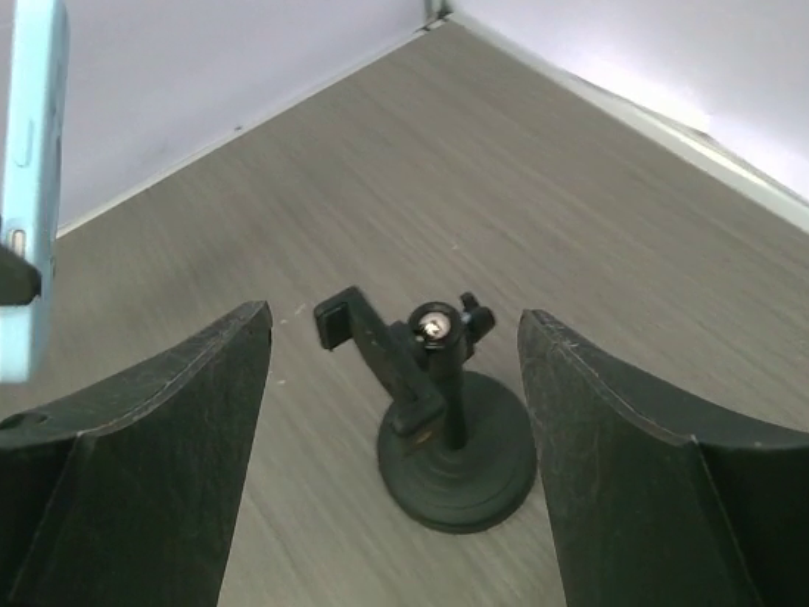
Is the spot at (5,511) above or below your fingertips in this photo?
below
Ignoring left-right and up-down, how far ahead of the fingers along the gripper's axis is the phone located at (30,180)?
6.7 cm
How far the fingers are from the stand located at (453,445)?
26.2 cm
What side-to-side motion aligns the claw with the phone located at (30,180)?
13.0 cm to the left
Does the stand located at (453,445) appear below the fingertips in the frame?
yes
